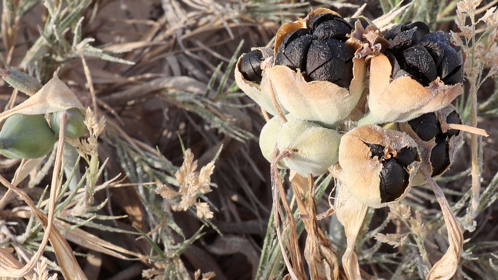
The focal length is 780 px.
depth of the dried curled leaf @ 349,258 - 0.208 metres.
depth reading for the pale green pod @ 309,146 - 0.190 metres.
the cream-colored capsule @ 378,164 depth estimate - 0.184 metres.
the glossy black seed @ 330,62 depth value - 0.183 metres.
